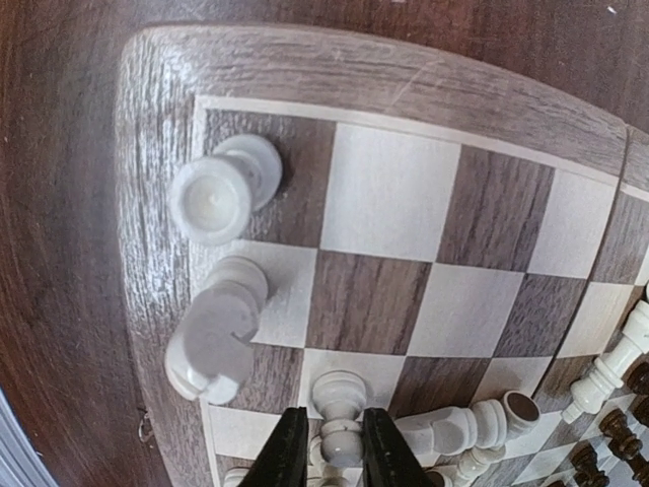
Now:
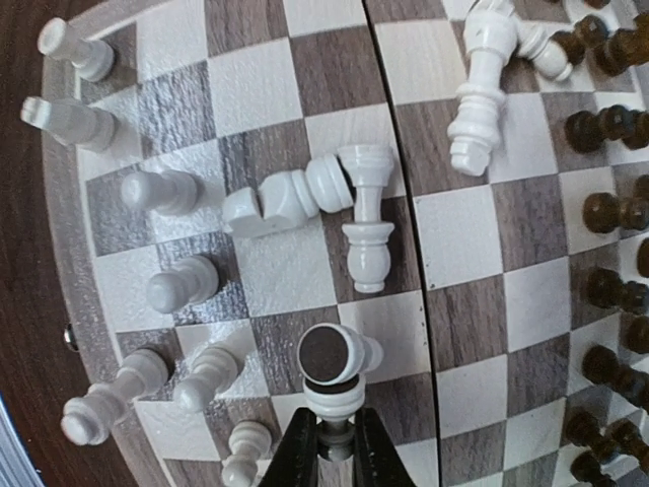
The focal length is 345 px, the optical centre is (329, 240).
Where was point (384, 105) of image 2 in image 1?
[550, 357]
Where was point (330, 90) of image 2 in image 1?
[524, 339]
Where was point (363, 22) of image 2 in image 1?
[585, 278]
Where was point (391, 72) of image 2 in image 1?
[572, 331]
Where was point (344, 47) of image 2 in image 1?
[559, 300]
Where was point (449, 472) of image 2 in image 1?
out of view
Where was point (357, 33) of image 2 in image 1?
[575, 288]
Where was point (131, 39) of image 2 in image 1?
[320, 157]
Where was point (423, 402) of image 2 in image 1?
out of view
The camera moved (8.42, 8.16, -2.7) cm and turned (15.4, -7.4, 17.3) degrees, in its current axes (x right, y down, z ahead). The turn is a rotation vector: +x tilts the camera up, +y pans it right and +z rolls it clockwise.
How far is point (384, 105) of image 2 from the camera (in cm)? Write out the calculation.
Match in image 1: (550, 357)
Lens distortion: too large to triangulate
Depth by eye ≈ 10.4 cm
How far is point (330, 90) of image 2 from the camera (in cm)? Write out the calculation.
Match in image 1: (524, 339)
Lens distortion: too large to triangulate
Depth by eye ≈ 10.5 cm
